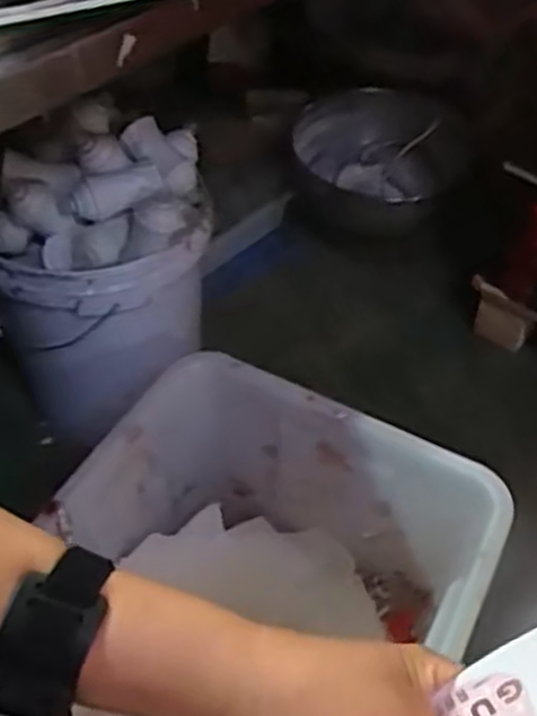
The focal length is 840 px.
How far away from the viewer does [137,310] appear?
1.041 meters

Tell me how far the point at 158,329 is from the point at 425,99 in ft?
2.638

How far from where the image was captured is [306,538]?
1133mm

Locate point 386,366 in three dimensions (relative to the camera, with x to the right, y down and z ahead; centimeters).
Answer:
(21.1, 1.5, 148.5)

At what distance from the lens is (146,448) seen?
95.9cm

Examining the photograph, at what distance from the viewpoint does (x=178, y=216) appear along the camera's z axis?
1.007m

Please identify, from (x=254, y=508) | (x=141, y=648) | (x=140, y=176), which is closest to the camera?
(x=141, y=648)

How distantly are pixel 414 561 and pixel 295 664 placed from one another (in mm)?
758

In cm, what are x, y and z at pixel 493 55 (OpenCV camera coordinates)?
(43.6, -58.5, 158.7)

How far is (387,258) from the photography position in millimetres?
1486

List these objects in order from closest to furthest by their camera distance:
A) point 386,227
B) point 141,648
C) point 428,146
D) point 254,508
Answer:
1. point 141,648
2. point 254,508
3. point 386,227
4. point 428,146

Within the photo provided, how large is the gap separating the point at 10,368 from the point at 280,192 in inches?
21.49

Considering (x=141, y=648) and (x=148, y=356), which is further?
(x=148, y=356)

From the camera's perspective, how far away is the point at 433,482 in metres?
0.939

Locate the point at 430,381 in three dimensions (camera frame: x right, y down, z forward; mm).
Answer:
(289, 41, 1476)

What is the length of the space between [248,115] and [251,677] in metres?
1.381

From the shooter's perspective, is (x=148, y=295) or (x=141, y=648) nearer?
(x=141, y=648)

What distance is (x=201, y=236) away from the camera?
1060mm

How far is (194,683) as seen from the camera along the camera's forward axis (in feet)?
1.106

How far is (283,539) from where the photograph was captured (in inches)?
45.07

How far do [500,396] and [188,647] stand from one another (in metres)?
1.182

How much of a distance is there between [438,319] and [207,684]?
3.941 feet

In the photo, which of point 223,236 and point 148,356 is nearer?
point 148,356
